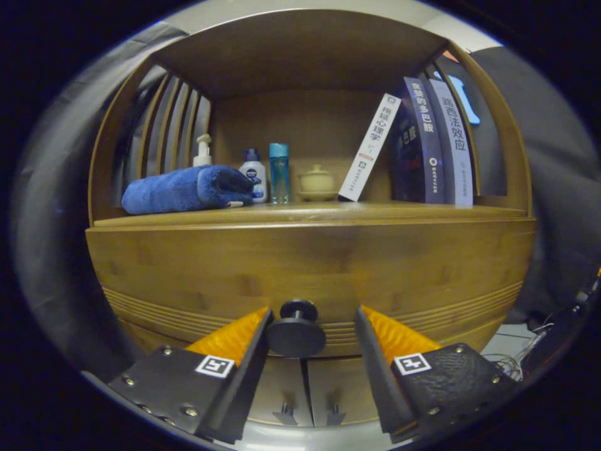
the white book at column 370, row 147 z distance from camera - 305 millimetres
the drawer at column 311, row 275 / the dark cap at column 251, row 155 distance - 378 millimetres
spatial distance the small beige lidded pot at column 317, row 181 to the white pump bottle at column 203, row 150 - 271 millimetres
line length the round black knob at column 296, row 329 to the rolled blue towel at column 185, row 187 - 202 millimetres
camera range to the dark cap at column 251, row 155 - 424 millimetres
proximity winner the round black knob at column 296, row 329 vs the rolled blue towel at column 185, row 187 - the round black knob
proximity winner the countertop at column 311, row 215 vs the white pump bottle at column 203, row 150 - the countertop
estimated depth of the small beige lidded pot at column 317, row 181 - 383 millimetres
